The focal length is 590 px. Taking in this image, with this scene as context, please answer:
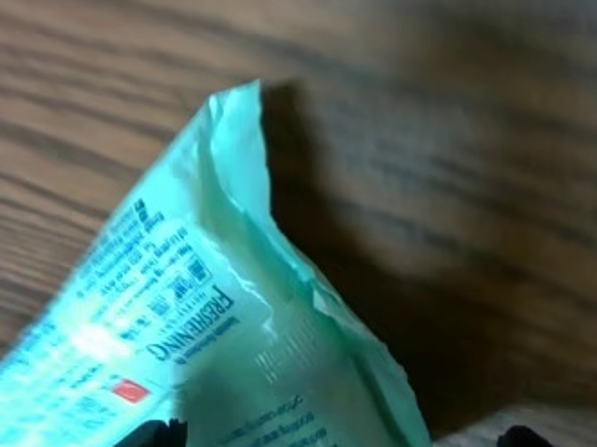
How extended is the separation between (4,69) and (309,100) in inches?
2.46

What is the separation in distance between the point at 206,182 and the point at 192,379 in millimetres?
34

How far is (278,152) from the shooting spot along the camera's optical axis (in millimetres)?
106

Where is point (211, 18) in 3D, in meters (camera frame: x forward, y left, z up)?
(0.104, 0.015, 0.036)

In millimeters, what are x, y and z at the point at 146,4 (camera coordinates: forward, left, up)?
(107, 27, 39)

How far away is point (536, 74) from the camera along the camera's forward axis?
9.0 centimetres

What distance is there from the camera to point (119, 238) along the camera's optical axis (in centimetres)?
10.2

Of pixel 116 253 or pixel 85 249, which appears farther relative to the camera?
pixel 85 249

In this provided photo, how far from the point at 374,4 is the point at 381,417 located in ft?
0.222

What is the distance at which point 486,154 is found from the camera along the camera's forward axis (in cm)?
9.5

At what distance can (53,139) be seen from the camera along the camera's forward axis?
120mm

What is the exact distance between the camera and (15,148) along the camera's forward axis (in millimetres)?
123

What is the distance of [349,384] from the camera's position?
94 mm

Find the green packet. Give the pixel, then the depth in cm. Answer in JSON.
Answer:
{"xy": [193, 361], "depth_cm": 9.9}

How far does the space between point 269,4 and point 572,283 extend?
2.75 inches

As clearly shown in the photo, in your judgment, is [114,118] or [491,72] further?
[114,118]

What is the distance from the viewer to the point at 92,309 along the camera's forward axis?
10.5 cm
